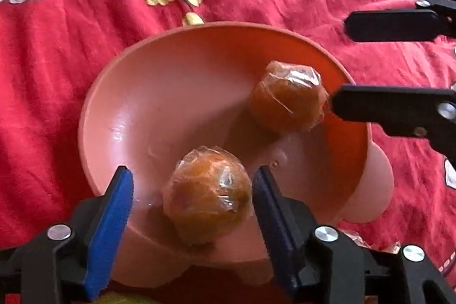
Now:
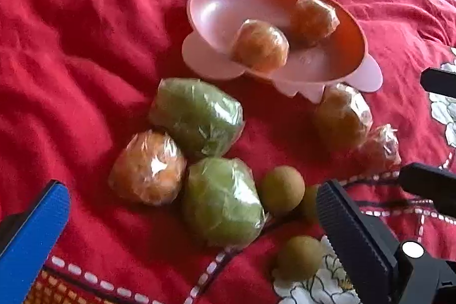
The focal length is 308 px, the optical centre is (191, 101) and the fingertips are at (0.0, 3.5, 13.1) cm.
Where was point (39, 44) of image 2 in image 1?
out of view
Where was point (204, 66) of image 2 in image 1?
[130, 275]
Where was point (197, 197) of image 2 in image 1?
out of view
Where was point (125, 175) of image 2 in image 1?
out of view
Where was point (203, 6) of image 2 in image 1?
[109, 121]
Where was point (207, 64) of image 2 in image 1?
[133, 269]
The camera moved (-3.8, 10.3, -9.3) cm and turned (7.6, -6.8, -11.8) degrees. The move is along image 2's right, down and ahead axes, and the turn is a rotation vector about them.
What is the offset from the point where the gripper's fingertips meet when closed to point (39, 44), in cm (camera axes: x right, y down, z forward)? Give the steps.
Match in image 1: out of view, so can't triangulate
Estimated depth ≈ 21.7 cm
Right of the camera ≈ -11.8 cm
Down from the camera ≈ -4.4 cm
Offset = (right, down, depth) − fingertips = (-11.8, -4.4, 21.7) − (0.0, 3.5, 13.1) = (-11.8, -7.9, 8.6) cm
Is that point where the fingertips would close? no
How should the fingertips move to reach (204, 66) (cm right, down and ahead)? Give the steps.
Match in image 1: (130, 275)
Lens distortion: significant, but it mostly cancels in the depth
Without the rotation = (130, 275) rotated by (-7.6, 6.8, 11.8) degrees = (123, 314)
Shift in y = 314 − 66 = 248 px
Pixels from centre = 314 − 101 = 213 px
Depth = (focal length × move down − pixels from centre × move ahead) ÷ shift = (308 × 10.3 − 213 × (-9.3)) ÷ 248 = (3172.4 − (-1980.9)) ÷ 248 = 5153.3 ÷ 248 = 20.8 cm
Right of the camera = (x − centre x) × depth ÷ focal length = (204 − 191) × 20.8 ÷ 308 = 0.9 cm
Down from the camera = (y − centre y) × depth ÷ focal length = (66 − 101) × 20.8 ÷ 308 = -2.4 cm
Offset = (right, down, depth) − fingertips = (0.9, -2.4, 20.8) − (0.0, 3.5, 13.1) = (0.9, -5.9, 7.7) cm
Is that point where the fingertips would close? no
